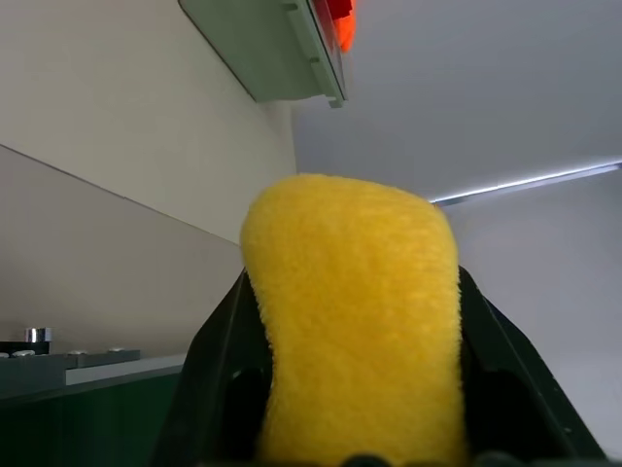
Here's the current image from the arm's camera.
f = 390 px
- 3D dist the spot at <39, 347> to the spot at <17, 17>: 8 inches
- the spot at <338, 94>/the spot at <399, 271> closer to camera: the spot at <399, 271>
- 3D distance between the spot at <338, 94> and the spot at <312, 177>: 22 inches
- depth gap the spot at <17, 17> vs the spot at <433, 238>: 7 inches
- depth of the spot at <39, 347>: 7 inches
